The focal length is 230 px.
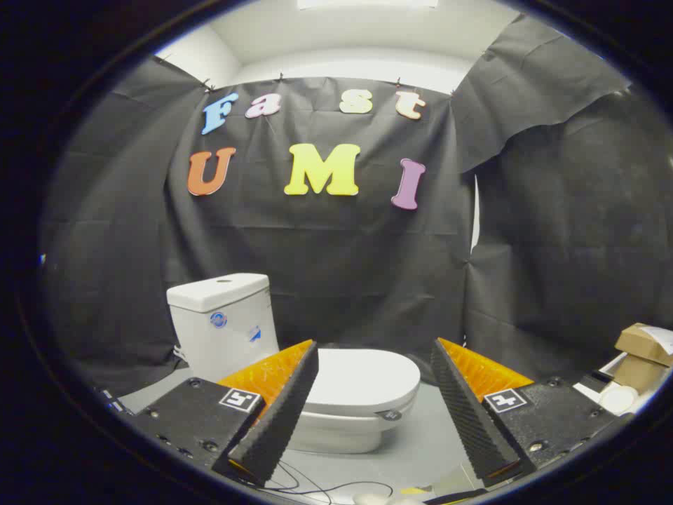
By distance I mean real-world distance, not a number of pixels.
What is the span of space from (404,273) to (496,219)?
1.908 ft

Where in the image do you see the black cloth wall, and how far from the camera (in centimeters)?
(554,266), 44.6 centimeters

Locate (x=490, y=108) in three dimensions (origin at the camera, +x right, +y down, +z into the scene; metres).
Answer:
(0.646, -0.777, 0.627)

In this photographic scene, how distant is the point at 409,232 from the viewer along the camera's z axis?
3.732ft

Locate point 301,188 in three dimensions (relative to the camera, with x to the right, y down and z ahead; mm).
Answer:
(-187, -372, 1105)

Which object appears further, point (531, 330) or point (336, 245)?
point (336, 245)

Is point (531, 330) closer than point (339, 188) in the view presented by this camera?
Yes

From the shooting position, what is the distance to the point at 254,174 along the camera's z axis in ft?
3.555

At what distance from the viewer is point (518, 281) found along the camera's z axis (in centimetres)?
64.9

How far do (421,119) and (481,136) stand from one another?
0.443m

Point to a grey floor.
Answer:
(426, 442)

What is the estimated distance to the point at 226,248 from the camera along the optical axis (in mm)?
1132

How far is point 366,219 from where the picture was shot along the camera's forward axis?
1.138 metres

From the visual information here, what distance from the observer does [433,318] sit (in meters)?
1.117

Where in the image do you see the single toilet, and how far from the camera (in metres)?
[317, 413], 0.420 metres

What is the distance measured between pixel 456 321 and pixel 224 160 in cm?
167.0

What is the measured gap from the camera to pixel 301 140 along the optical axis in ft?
3.504

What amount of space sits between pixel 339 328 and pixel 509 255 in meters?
0.980

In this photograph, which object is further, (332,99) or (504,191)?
(332,99)

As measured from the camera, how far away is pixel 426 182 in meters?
1.105
